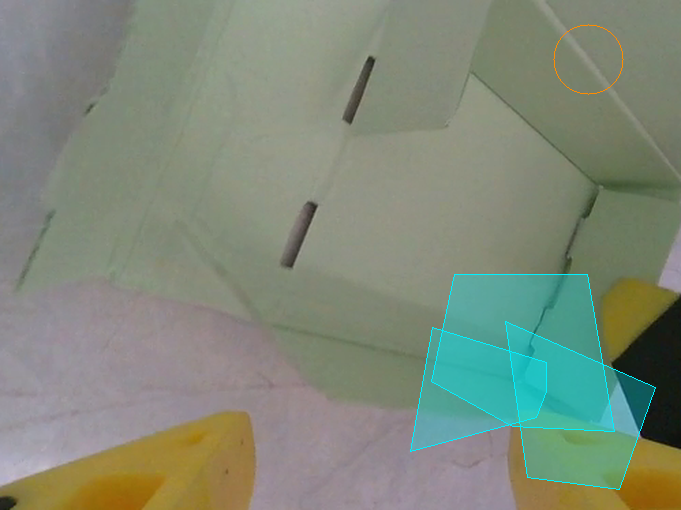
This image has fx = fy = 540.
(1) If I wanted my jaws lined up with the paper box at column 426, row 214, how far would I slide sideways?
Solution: Probably 17 mm to the right.
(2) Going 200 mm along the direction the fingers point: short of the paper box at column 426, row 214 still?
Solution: no
